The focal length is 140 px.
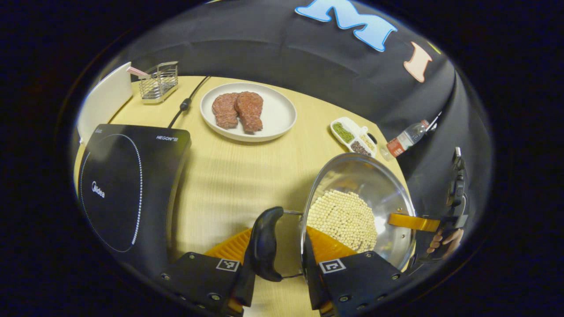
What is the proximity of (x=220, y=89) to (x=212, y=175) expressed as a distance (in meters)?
0.229

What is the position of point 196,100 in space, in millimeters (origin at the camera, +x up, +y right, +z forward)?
(164, -199, 258)

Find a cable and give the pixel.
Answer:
(185, 103)

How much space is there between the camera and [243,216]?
0.571 feet

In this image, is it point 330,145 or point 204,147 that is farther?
point 330,145

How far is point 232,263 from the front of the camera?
6.1 centimetres

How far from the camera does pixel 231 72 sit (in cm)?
38.0

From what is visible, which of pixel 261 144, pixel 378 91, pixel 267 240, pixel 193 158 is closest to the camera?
pixel 267 240

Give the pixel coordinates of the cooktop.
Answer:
(128, 185)

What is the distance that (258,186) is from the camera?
0.206m

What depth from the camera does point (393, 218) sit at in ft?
0.696

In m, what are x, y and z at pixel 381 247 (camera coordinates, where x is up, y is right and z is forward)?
(-0.198, 0.203, 0.177)

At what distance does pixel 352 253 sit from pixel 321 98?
58.9cm

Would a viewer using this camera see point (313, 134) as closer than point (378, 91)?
Yes

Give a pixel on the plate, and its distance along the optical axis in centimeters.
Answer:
(277, 116), 30.5 centimeters

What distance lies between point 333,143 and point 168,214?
0.372 m

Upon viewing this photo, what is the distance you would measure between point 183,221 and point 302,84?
0.565 meters

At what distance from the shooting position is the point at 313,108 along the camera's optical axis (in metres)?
0.418

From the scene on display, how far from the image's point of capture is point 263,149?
9.80 inches

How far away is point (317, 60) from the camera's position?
0.354 m
